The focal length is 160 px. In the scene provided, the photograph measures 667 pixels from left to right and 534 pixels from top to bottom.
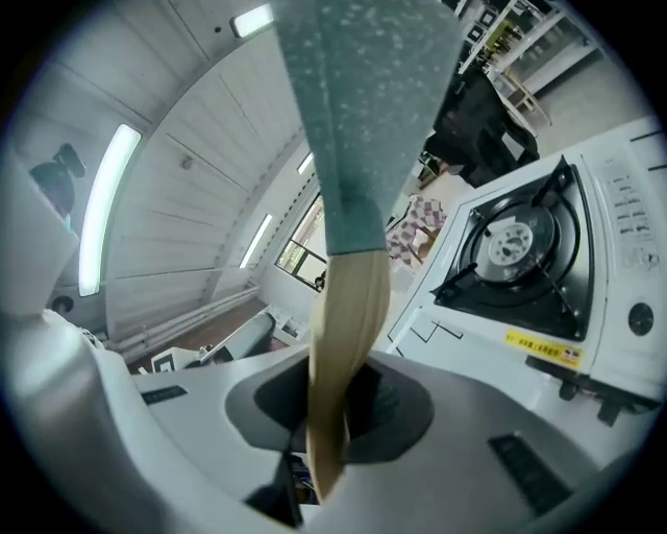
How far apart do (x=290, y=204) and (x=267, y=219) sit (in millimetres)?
1579

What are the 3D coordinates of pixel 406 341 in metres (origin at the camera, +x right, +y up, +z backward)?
(0.192, -0.201, -0.376)

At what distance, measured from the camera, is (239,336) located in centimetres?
16.5

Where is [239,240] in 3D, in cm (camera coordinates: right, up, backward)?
(-173.6, 47.2, -256.8)

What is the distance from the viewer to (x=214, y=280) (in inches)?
99.71

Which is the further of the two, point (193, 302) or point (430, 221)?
point (193, 302)

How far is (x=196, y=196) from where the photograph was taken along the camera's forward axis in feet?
4.796

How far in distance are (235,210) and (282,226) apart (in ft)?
6.419

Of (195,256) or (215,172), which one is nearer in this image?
(215,172)

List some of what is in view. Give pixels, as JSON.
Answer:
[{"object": "pan", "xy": [365, 103]}, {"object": "stove", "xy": [521, 245]}]

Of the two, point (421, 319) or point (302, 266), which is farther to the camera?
point (302, 266)

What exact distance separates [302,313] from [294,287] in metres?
0.810

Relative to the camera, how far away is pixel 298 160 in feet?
9.879

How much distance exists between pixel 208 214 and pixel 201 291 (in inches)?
62.35

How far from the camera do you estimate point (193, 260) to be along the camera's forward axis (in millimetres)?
1955

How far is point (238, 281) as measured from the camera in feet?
12.074

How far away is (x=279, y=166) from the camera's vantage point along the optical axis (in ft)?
7.994

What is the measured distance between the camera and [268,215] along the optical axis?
2.715 meters
